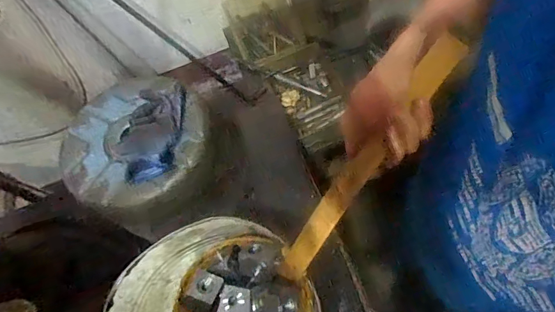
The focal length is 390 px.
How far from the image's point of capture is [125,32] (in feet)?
4.17

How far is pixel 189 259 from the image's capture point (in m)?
0.56

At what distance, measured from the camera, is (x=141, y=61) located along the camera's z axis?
1.37 meters

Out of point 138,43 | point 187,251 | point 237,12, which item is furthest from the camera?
point 138,43

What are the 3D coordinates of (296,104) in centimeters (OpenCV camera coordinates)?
(5.4, -13.2, 100.7)

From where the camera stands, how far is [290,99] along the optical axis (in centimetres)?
101.2

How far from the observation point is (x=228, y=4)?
116.7 centimetres

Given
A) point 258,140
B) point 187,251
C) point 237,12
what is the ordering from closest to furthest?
point 187,251, point 258,140, point 237,12

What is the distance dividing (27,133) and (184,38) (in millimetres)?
520

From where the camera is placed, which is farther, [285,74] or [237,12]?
[237,12]

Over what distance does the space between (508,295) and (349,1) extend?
1.08m

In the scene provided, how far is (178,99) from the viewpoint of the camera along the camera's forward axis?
2.049 ft

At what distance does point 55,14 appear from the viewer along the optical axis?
112.8 cm

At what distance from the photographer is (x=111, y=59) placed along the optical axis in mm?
1310

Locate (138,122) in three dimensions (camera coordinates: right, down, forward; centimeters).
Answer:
(-19.4, -5.1, 61.2)

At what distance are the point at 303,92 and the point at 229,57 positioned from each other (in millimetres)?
581

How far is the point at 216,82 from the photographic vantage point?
5.130 feet

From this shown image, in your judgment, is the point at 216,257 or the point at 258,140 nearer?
the point at 216,257

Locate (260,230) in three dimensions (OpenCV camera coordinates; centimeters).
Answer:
(-1.7, 8.6, 48.1)

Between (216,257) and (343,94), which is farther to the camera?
(343,94)

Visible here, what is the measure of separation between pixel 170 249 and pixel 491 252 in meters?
0.38

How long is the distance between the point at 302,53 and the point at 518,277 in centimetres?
88.9

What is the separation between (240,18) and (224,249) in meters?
0.90
